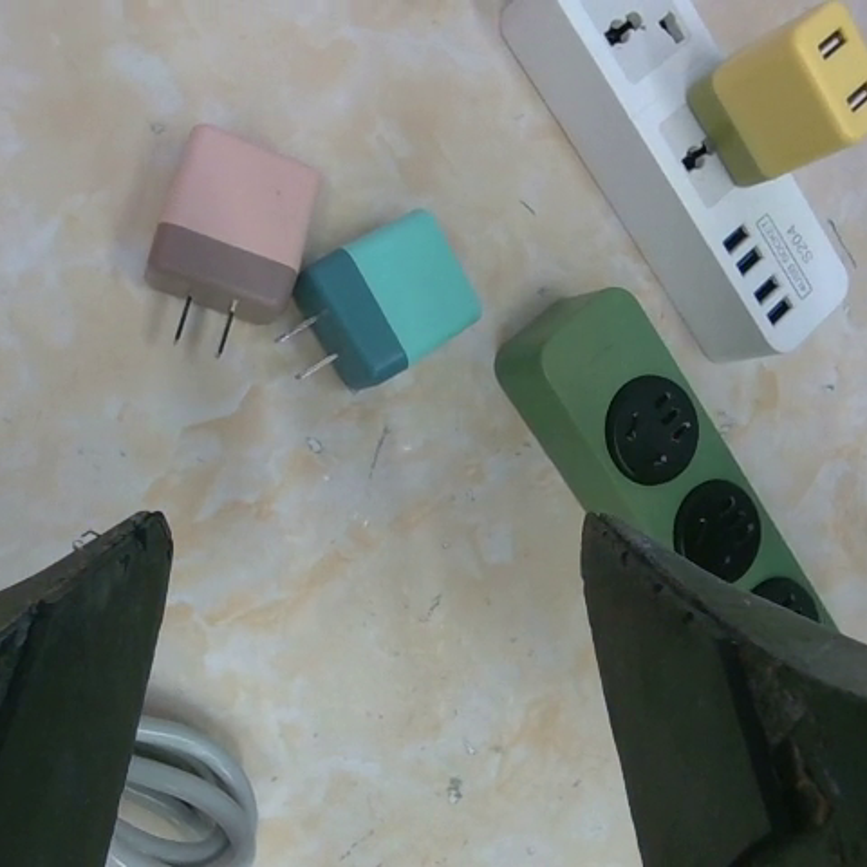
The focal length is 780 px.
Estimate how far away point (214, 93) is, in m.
0.24
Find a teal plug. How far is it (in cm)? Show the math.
Location: (385, 297)
Endpoints: (318, 338), (460, 262)
Apparent span = sqrt((460 - 318)^2 + (338 - 262)^2) = 161 px
True span: about 5.0 cm
Distance = focal length * true span / apparent span = 780 * 5.0 / 161 = 24.2 cm
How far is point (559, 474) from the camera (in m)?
0.28
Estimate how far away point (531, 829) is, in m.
0.28
